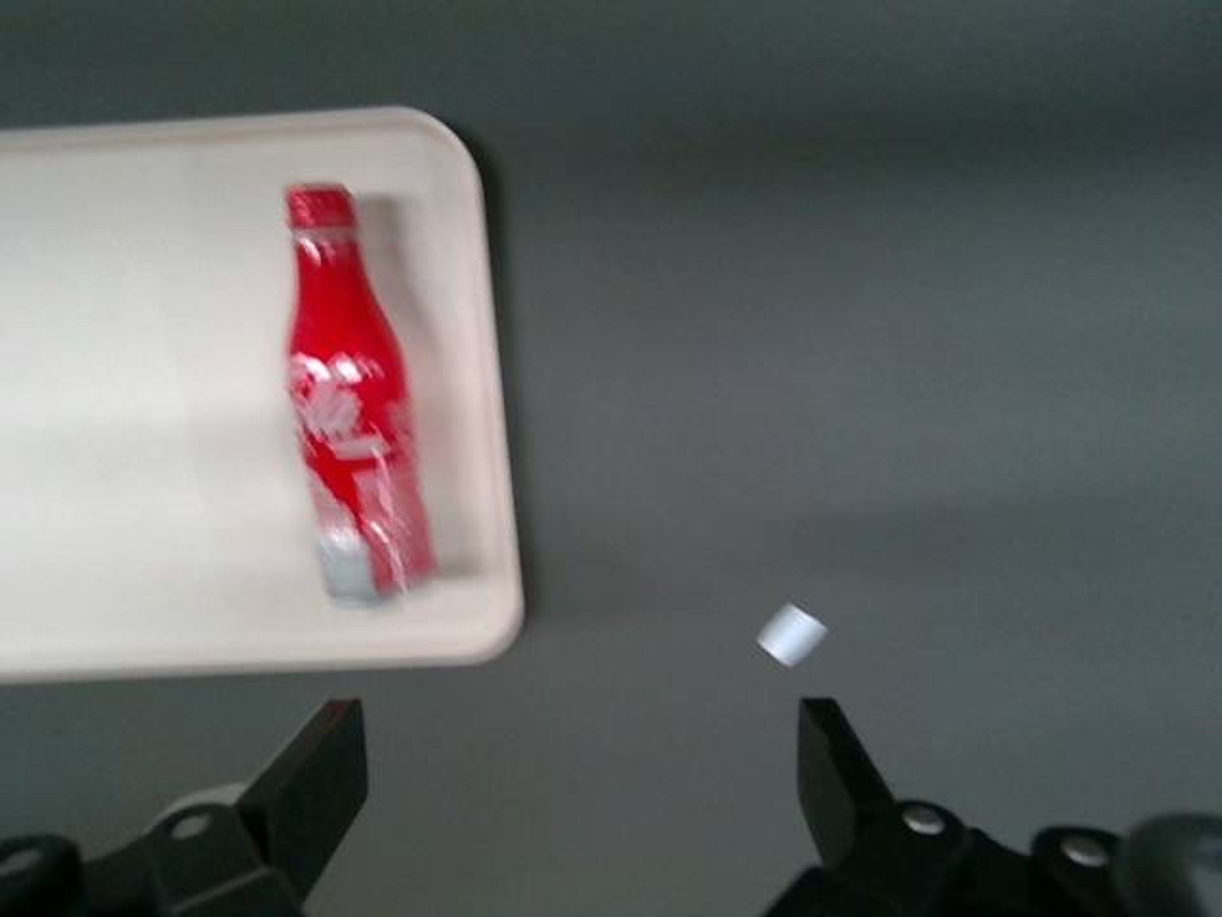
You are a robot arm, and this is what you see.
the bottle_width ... 1.9 inches
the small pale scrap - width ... 1.2 inches
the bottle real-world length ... 7.2 inches
